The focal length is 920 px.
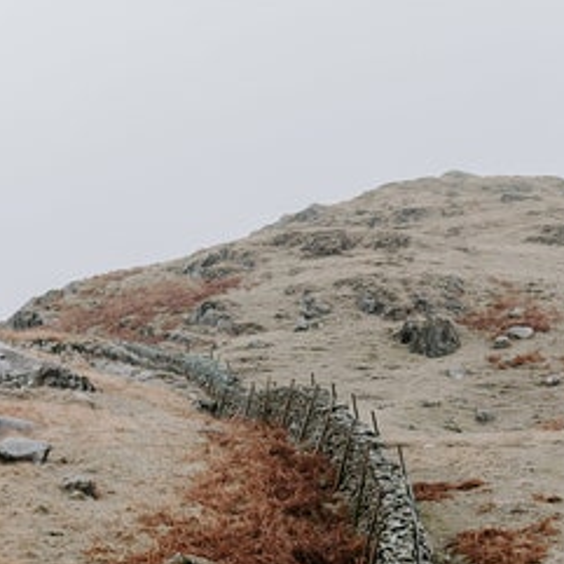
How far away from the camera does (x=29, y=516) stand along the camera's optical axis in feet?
88.4

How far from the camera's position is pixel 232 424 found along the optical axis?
4246 cm

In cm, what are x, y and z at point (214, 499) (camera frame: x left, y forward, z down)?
(221, 2942, 709)

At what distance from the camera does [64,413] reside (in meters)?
39.1

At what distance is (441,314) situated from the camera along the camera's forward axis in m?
72.9

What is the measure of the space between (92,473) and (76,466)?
910 mm

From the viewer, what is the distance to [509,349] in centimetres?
6502

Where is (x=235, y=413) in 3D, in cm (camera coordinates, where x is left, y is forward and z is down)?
(235, 4624, 668)

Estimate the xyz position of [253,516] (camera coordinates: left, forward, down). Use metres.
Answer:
(0.88, 28.00, 7.28)

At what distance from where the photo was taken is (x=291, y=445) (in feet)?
120

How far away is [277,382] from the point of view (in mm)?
54577

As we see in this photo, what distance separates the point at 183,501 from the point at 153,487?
5.84ft

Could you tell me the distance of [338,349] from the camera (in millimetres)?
65872

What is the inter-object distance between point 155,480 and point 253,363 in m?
30.2

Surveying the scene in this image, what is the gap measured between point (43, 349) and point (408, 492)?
37.1 m

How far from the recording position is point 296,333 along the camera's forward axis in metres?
71.5

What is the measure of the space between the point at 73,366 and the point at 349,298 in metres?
30.6

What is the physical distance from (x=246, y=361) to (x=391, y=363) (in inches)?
386
